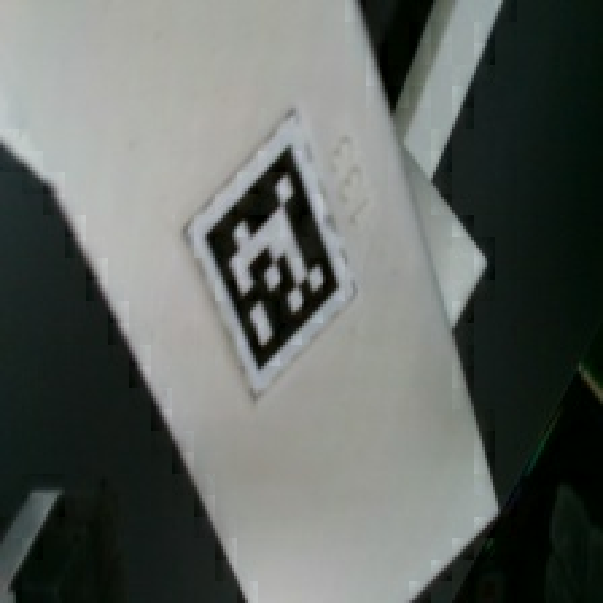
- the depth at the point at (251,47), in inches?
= 3.0
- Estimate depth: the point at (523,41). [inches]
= 9.8
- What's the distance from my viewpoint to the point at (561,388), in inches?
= 11.8
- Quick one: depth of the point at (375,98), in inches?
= 3.2
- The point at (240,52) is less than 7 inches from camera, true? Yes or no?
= Yes.
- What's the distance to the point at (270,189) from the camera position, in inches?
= 3.2
